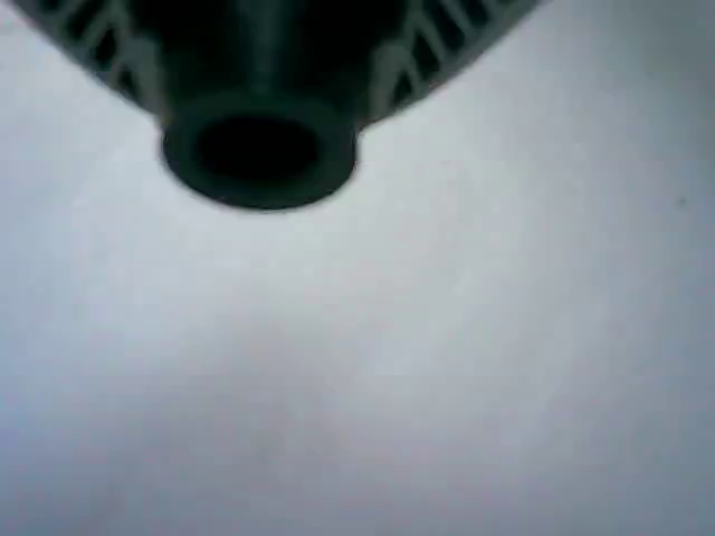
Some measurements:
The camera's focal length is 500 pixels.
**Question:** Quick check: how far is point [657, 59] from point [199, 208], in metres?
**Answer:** 0.149 metres

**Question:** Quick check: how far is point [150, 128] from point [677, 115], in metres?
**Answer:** 0.162 metres

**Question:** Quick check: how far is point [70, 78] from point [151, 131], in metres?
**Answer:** 0.027 metres

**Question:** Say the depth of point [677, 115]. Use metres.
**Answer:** 0.151 metres

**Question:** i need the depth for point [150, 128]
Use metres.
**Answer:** 0.161 metres

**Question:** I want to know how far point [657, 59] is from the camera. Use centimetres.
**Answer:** 14.3 centimetres

